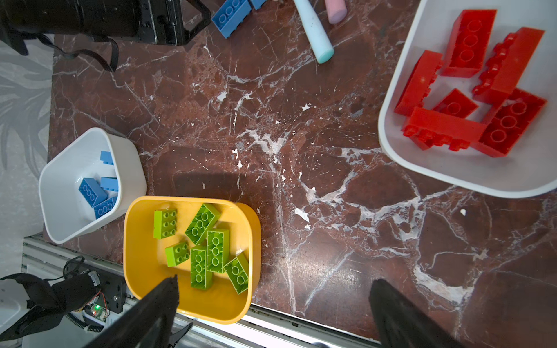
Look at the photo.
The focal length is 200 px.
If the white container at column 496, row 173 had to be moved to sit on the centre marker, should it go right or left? Left.
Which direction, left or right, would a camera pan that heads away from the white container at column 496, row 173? Left.
